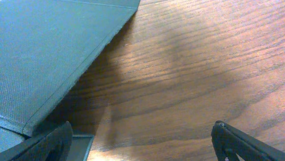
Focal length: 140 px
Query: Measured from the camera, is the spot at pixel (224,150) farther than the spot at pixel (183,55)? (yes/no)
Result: no
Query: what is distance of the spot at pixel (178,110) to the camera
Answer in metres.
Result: 0.147 m
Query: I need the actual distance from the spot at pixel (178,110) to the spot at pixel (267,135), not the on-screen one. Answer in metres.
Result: 0.082 m
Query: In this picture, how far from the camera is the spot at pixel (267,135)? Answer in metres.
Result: 0.131 m
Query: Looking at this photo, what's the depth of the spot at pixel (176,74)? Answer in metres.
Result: 0.162 m
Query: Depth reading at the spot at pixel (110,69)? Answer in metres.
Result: 0.172 m
